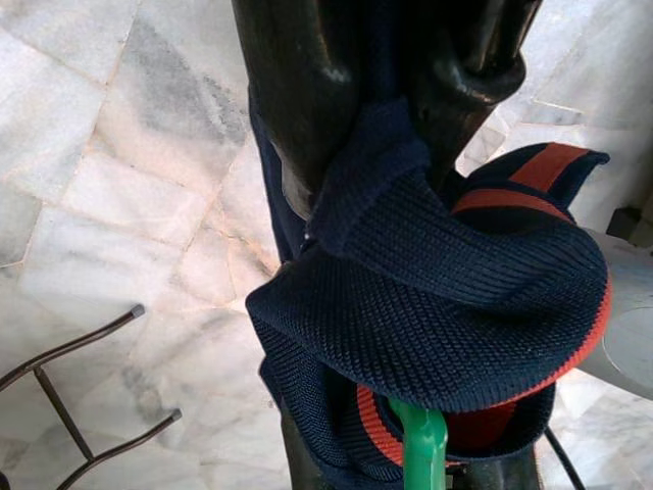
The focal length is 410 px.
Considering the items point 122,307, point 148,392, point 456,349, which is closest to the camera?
point 456,349

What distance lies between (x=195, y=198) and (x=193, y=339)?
40.5 cm

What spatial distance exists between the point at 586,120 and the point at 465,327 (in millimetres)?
978

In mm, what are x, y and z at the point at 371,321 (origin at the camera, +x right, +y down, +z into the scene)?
(7, 10, 60)

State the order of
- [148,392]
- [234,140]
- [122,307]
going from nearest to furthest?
[234,140]
[122,307]
[148,392]

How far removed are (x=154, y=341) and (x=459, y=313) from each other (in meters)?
1.09

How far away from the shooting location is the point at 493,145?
0.83 metres

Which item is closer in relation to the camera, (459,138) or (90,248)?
(459,138)

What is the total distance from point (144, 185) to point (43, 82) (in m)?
0.23

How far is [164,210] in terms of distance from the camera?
2.735 ft

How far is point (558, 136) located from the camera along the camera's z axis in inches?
33.23

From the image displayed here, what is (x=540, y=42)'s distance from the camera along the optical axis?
0.74 meters

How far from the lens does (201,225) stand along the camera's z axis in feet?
2.85

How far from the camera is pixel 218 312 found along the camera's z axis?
1.01m

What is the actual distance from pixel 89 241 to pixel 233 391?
1.944ft

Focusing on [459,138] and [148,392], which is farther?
[148,392]

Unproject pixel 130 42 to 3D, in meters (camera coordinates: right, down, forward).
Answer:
(-0.323, -0.344, 0.662)

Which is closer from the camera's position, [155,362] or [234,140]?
[234,140]

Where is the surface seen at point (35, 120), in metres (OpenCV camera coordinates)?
(-0.511, -0.229, 0.707)

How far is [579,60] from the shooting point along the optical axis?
76.7cm

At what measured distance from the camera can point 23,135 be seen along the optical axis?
71.7 centimetres

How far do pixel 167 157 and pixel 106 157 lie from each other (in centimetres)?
11.0

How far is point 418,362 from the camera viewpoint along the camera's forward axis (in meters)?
0.06
